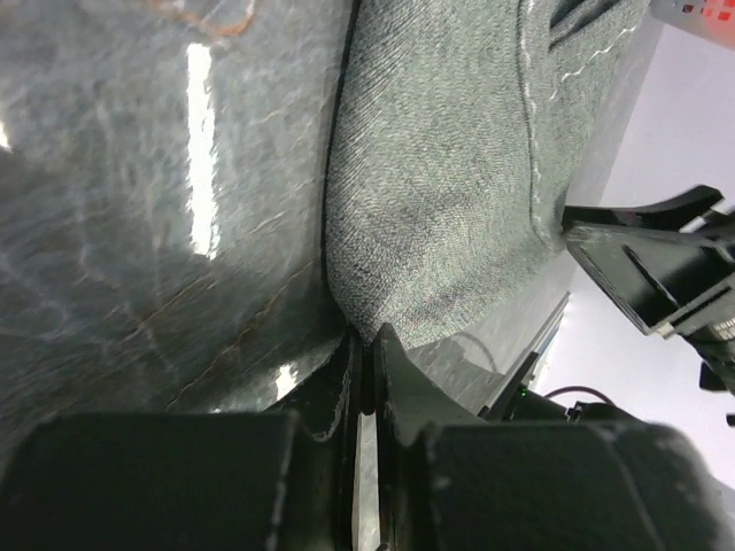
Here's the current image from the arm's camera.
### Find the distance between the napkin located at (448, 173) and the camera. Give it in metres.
About 0.153 m from the camera.

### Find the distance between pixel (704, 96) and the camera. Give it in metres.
About 0.576 m from the camera.

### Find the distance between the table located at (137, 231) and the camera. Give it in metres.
About 0.079 m from the camera.

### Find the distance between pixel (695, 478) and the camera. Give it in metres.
About 0.032 m from the camera.

